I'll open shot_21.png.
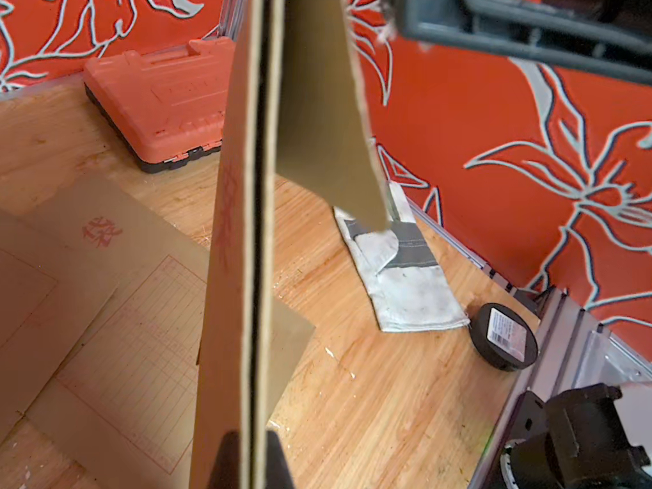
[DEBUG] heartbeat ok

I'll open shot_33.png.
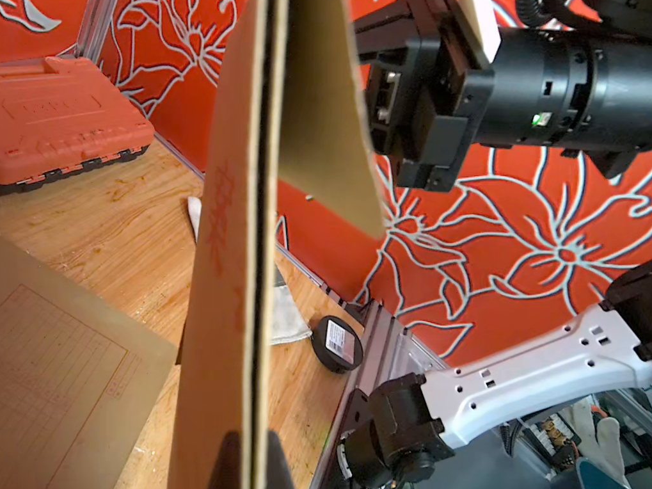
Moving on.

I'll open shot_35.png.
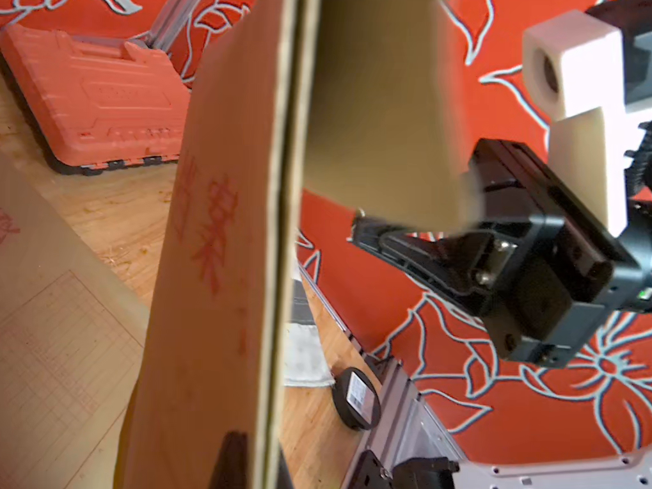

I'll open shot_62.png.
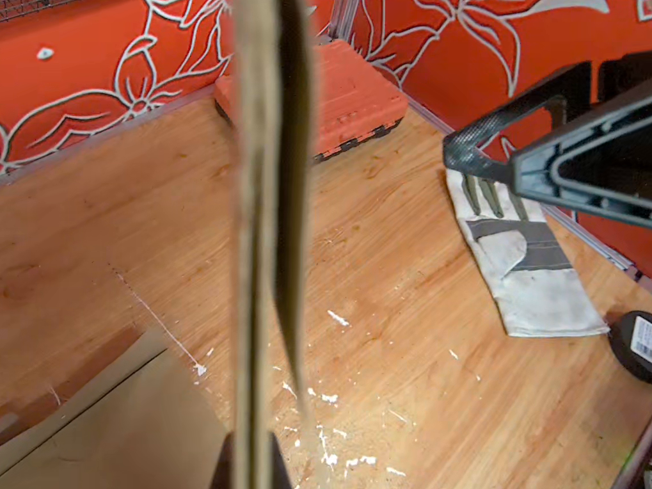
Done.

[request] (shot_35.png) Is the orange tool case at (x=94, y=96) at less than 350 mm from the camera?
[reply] no
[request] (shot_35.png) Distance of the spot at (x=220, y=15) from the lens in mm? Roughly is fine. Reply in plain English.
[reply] That's 750 mm.
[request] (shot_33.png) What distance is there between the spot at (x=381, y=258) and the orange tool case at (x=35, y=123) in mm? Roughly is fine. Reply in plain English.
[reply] About 585 mm apart.
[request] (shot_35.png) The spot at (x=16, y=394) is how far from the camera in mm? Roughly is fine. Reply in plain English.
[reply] Looks like 338 mm.
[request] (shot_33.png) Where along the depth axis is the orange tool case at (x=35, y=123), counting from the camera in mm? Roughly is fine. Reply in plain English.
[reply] Approximately 496 mm.
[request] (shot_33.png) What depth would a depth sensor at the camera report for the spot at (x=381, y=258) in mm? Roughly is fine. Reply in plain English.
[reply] 802 mm, roughly.
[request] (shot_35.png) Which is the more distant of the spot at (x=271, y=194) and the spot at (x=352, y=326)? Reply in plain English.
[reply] The spot at (x=352, y=326) is further.
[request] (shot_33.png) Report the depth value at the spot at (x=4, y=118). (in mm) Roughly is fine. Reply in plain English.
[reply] Somewhere near 470 mm.
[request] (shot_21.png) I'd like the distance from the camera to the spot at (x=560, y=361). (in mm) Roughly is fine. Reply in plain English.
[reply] It's about 653 mm away.
